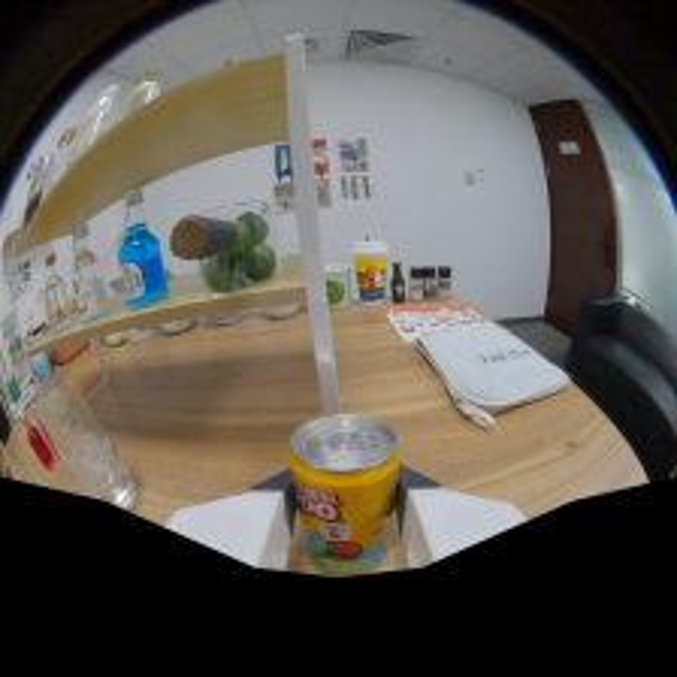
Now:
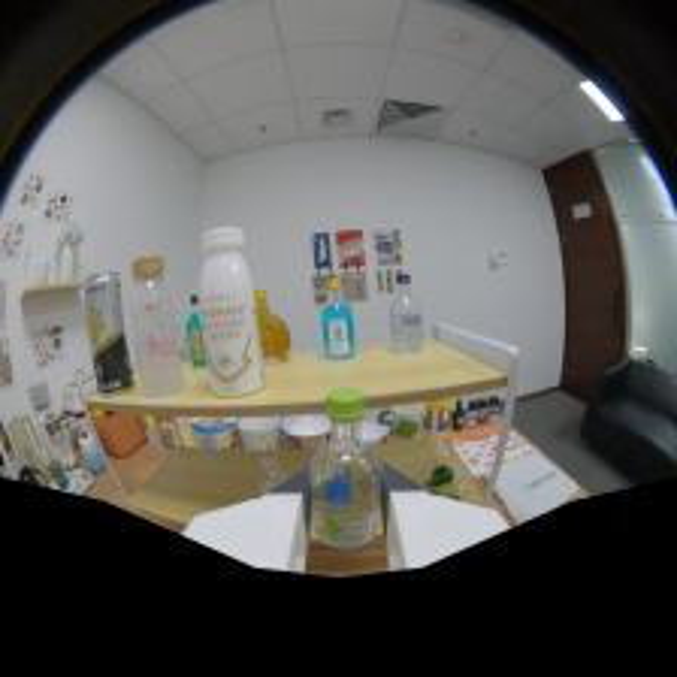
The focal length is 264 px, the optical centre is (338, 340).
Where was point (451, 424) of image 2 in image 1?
[390, 295]
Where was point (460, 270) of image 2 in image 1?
[433, 180]
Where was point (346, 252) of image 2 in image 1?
[308, 160]
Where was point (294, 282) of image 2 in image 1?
[255, 192]
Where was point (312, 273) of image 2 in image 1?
[273, 181]
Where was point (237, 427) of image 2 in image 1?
hidden
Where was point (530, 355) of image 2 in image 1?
[510, 277]
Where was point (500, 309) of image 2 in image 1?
[476, 224]
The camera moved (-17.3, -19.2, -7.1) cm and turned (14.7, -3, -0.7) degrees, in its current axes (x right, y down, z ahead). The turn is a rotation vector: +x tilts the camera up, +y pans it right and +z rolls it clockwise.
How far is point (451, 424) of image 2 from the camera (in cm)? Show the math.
Same point in image 1: (390, 295)
Lens distortion: too large to triangulate
Estimated depth: about 70.5 cm
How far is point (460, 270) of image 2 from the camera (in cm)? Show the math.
Same point in image 1: (433, 180)
Lens distortion: too large to triangulate
Estimated depth: about 197.8 cm
